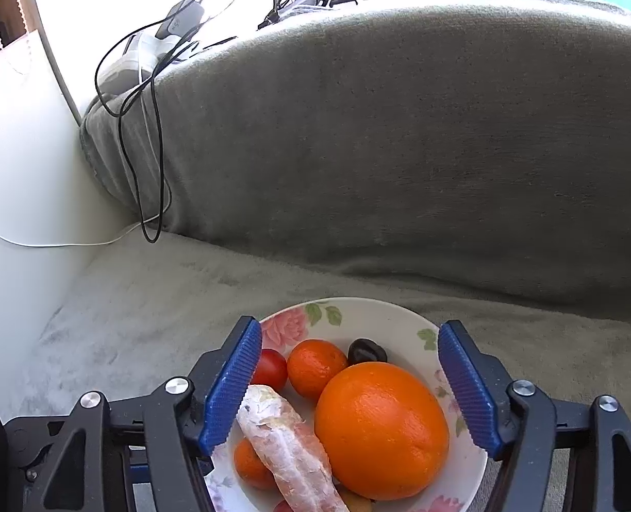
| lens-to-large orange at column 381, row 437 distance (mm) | 117 |
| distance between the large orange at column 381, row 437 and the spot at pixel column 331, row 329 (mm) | 101 |
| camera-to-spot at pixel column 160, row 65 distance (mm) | 241 |
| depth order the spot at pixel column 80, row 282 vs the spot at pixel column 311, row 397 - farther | spot at pixel column 80, row 282 |
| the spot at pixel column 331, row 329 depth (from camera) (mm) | 213 |
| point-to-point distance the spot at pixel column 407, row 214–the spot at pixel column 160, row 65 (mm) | 269 |
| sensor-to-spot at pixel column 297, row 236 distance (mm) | 302 |
